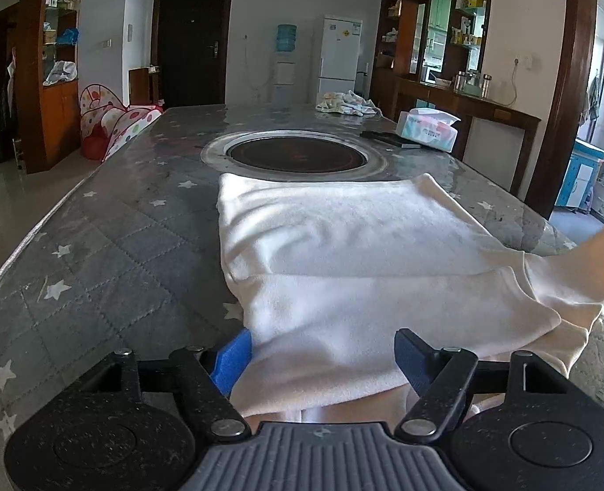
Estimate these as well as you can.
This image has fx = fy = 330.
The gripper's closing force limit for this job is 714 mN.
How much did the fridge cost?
Can't tell from the photo.
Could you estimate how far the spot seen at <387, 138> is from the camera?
652 millimeters
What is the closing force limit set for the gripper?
The closing force limit is 714 mN.
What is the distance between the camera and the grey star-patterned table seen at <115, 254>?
257 millimeters
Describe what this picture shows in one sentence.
A two-jawed gripper is in front of a partly folded pale garment on a dark table with a star pattern, with a room containing a fridge and a water dispenser behind it.
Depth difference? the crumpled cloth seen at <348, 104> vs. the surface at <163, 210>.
606 millimeters
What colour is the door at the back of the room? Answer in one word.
Black
